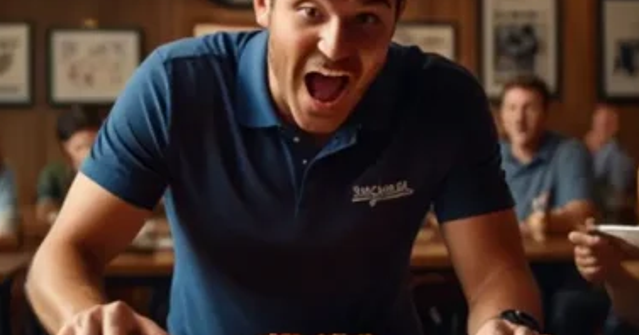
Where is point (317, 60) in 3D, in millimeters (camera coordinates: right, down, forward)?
(-3, -164, 1725)

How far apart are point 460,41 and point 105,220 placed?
5.99 meters

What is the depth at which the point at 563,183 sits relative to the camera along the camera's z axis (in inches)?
198

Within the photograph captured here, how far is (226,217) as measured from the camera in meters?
1.92

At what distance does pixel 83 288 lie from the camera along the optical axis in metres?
1.75

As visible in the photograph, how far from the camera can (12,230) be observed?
185 inches

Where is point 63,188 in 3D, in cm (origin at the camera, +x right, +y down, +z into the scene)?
(-132, 11, 588)

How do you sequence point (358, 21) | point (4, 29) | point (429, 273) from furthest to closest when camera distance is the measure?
point (4, 29) → point (429, 273) → point (358, 21)

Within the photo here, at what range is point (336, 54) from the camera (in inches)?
66.5

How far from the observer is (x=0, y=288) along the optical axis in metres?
3.88

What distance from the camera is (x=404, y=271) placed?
207 cm

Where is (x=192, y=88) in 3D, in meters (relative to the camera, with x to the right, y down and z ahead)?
(-0.22, -0.14, 1.94)

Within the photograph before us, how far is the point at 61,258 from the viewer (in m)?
1.81

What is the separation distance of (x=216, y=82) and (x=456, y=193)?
18.3 inches

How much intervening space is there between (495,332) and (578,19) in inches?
256

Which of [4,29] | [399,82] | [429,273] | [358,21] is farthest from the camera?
[4,29]

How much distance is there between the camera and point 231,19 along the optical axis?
7.40 m

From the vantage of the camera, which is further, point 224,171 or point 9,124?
point 9,124

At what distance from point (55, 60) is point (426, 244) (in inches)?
140

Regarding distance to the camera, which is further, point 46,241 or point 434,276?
point 434,276

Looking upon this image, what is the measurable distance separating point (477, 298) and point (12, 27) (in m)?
5.89

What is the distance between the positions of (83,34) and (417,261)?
3.83 m

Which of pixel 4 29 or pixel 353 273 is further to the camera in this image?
pixel 4 29
